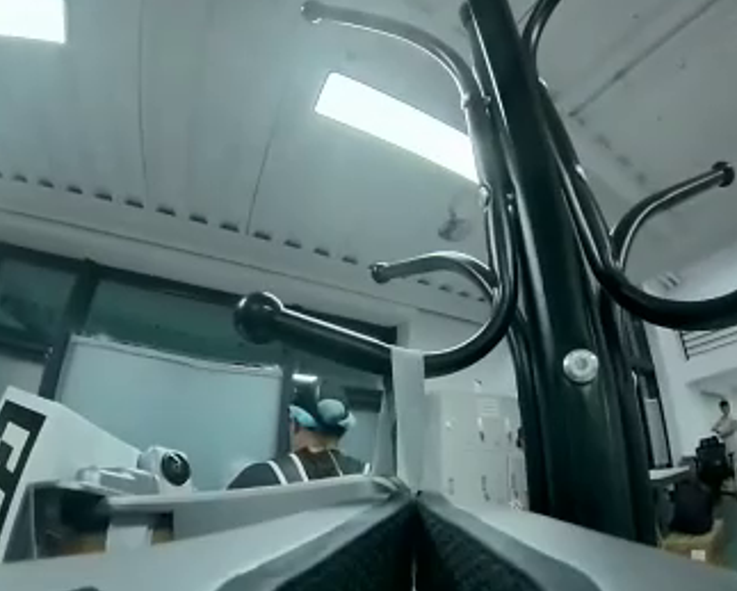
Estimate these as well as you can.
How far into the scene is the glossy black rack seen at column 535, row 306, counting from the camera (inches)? Close to 5.0in.
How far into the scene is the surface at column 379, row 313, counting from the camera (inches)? Close to 124.8in.
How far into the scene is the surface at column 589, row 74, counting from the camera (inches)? Close to 51.9in.
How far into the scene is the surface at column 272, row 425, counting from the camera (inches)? Close to 102.6in.
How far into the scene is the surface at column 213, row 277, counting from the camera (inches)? Close to 106.2in.
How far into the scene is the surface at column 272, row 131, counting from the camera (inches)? Close to 71.7in.
